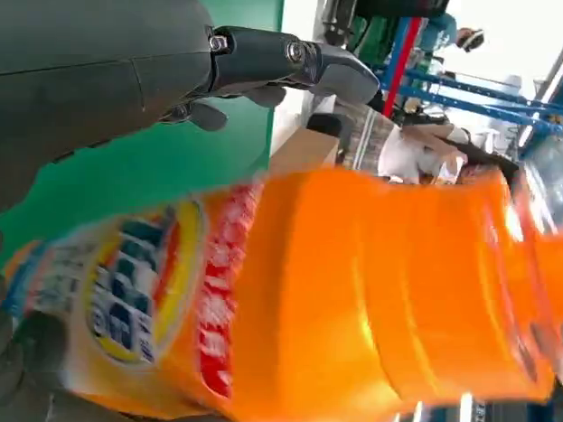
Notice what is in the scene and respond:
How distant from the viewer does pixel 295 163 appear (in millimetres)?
938

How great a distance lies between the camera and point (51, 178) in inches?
13.66

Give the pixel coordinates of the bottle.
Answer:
(316, 304)

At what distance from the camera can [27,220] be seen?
33.7cm

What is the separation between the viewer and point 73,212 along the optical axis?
0.39 meters
